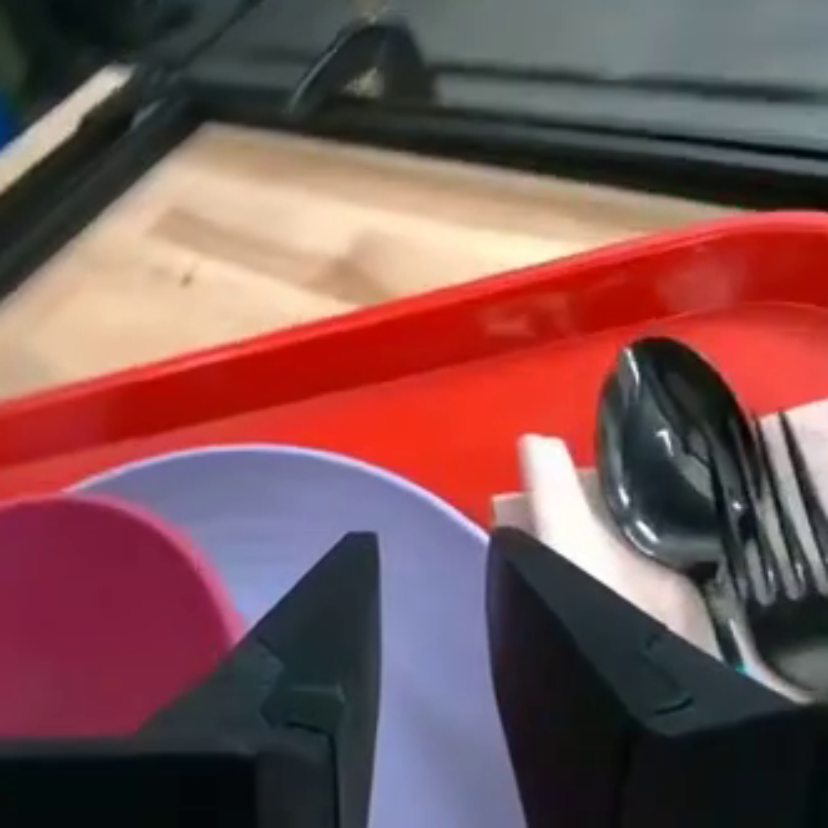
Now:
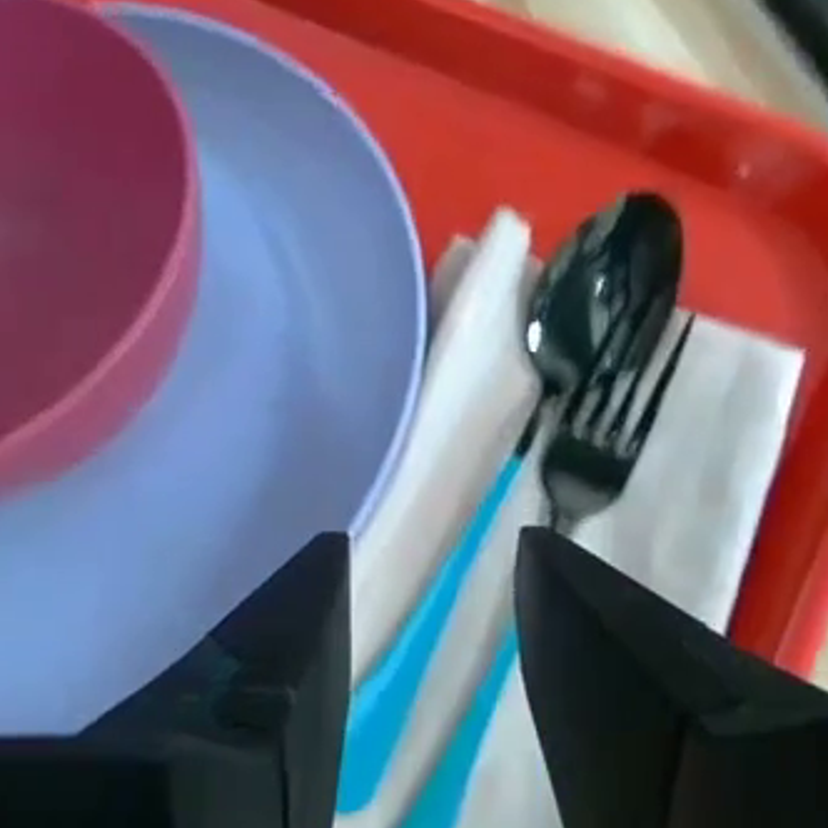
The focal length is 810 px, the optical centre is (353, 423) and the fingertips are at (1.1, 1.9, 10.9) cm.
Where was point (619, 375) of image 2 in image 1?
[757, 509]
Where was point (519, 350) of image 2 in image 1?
[638, 559]
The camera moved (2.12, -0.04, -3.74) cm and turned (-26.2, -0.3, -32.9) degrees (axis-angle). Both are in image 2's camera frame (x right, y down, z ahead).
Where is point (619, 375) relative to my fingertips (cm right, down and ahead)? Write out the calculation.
In image 1: (757, 509)
Lens distortion: small
With the camera's turn undone = (757, 509) rotated by (26.2, 0.3, 32.9) degrees = (752, 362)
Parallax in x = 752 - 619 = 133 px
Pixels from centre = 752 - 353 = 399 px
Depth = (focal length * move right - pixels from centre * move ahead) / parallax = (810 * 2.12 - 399 * (-3.74)) / 133 = (1717.2 - (-1492.26)) / 133 = 3209.46 / 133 = 24.1 cm
Right of the camera = (x - centre x) * depth / focal length = (619 - 353) * 24.1 / 810 = 7.9 cm
Down from the camera = (y - centre y) * depth / focal length = (375 - 423) * 24.1 / 810 = -1.4 cm
From the fingertips = (right, down, depth) - fingertips = (7.9, -1.4, 24.1) - (1.1, 1.9, 10.9) = (6.8, -3.3, 13.2) cm
Between the fingers? no
